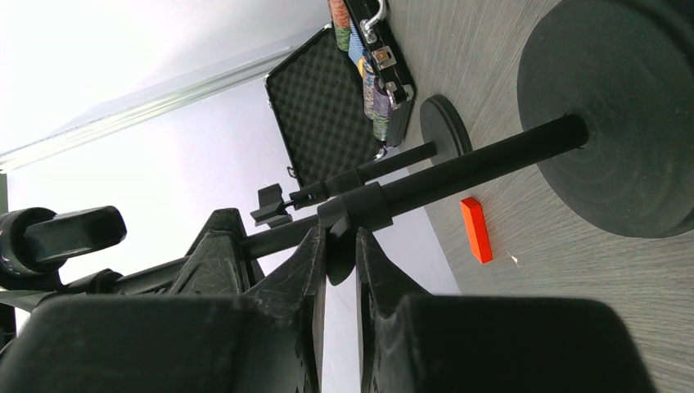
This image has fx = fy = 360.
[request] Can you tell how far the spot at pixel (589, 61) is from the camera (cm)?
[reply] It's roughly 15.1 cm from the lens.
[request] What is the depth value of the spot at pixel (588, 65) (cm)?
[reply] That's 15.3 cm.
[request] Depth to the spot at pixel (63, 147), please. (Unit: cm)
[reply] That's 86.3 cm.
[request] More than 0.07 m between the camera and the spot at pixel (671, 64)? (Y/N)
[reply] Y
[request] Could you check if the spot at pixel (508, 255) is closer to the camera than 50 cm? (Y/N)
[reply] Y
